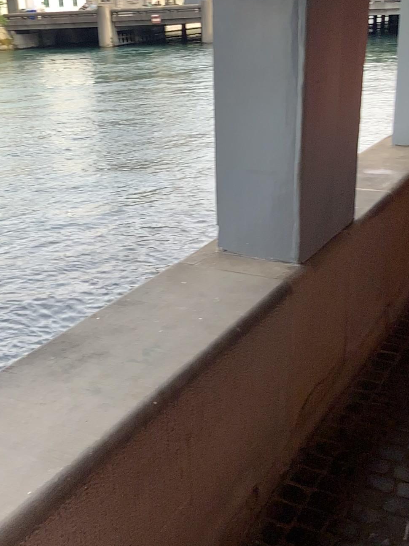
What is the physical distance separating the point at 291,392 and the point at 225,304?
1.42ft

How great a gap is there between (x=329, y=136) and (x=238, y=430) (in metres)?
1.02

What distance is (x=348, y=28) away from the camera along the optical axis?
2172 mm

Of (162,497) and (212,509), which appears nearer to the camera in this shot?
(162,497)

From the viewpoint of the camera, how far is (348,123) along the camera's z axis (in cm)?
232

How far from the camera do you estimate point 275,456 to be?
7.10 feet

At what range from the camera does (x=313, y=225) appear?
2.30 m

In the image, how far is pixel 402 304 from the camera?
3.25 m

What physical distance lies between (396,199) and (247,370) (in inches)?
55.7

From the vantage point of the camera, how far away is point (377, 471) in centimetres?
234

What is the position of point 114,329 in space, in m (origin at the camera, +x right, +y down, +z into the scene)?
(-0.24, 0.15, 1.83)

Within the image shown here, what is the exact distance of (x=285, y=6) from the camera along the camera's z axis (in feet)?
6.71

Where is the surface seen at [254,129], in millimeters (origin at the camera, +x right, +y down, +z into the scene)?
(162, -470, 2239)

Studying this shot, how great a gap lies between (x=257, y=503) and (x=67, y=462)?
951mm

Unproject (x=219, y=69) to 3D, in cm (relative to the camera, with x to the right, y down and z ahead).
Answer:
(5, -68, 227)

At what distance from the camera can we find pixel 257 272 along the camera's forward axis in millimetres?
2194

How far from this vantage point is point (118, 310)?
1961 millimetres

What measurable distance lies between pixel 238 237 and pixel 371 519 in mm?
1006

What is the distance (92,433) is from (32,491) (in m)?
0.20
